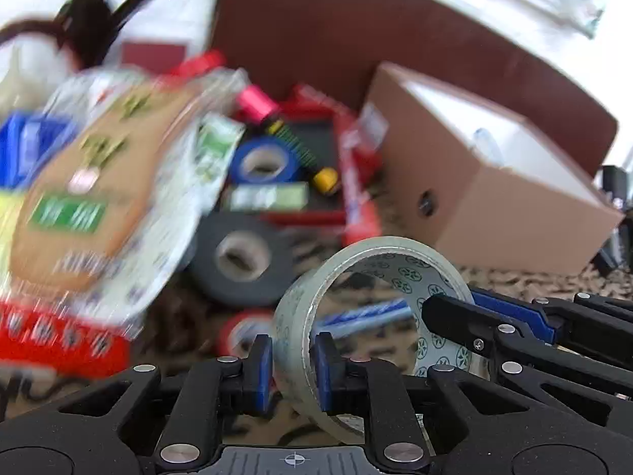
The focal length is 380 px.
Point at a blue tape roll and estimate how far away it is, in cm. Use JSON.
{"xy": [257, 152], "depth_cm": 32.2}
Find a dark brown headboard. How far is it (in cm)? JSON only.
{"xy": [294, 15], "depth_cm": 40.6}
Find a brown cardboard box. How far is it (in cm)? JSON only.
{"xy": [504, 198], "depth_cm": 30.2}
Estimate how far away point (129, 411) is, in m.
0.071
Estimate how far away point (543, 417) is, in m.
0.061
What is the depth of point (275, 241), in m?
0.281
